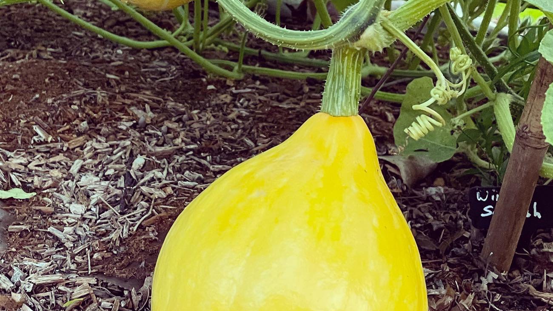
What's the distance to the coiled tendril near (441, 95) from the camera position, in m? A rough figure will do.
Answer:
0.71 m from the camera.
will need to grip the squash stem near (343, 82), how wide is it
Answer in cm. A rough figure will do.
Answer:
Just about 3 cm.
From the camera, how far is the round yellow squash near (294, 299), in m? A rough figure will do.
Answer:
Approximately 0.71 m.
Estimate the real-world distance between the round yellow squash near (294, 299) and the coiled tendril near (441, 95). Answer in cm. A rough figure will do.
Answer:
Roughly 18 cm.
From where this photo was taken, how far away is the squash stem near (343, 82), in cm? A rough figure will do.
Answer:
Close to 75 cm.
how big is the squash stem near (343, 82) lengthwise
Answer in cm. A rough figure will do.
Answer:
About 5 cm.
